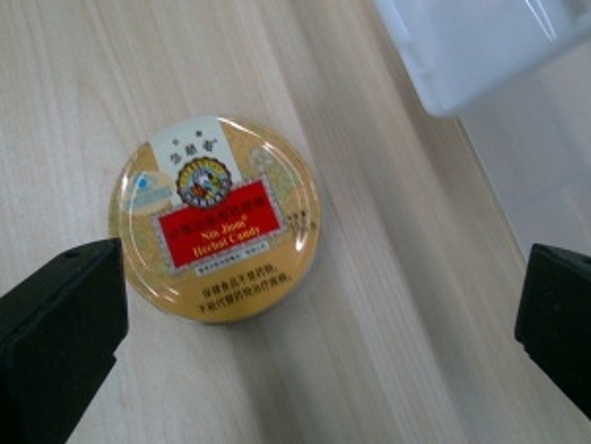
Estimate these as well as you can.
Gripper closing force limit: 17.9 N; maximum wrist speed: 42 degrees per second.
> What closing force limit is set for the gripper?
The gripper closing force limit is 17.9 N.
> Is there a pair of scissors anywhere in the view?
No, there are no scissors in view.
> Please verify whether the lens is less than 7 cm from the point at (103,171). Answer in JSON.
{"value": false}
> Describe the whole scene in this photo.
A round gold tin of herbal candy lies on a light wood-grain surface, with its decorated lid facing up. A pale, translucent plastic container is partly visible at the upper right. Two black gripper fingers reach in from the left and right edges.
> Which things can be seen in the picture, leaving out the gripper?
Round tin, pale plastic container, wood-grain surface
